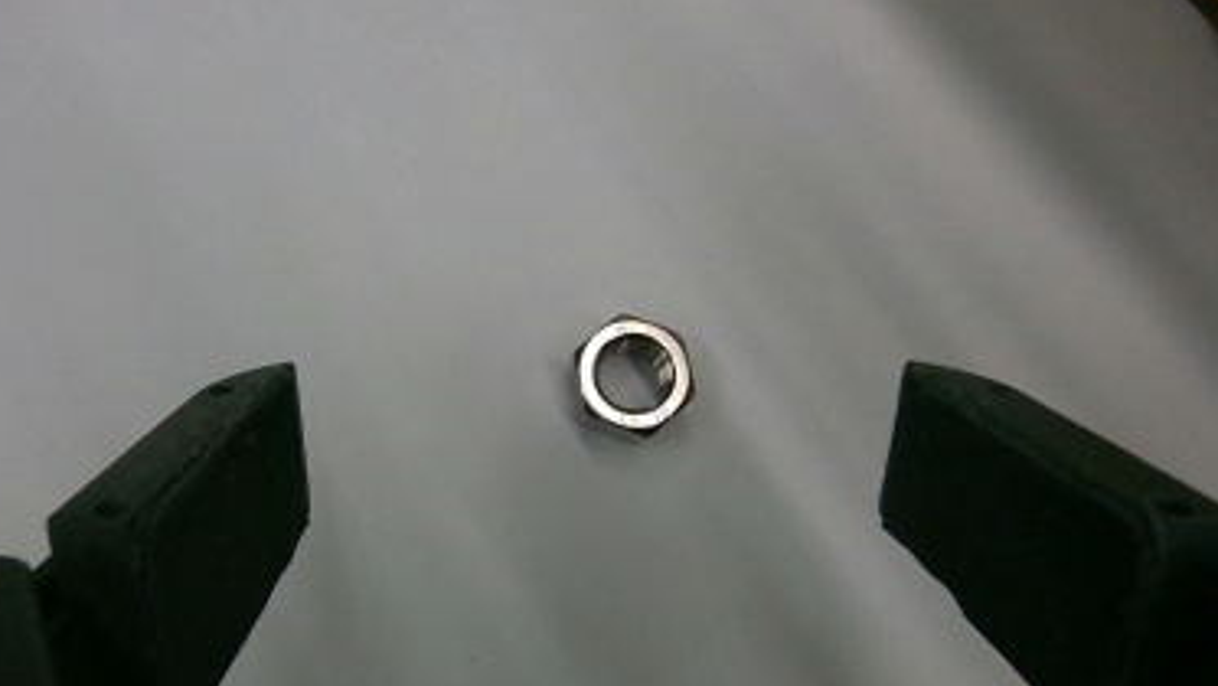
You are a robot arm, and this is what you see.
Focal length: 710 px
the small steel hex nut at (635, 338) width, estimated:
2.1 cm
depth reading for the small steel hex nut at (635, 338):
13.5 cm
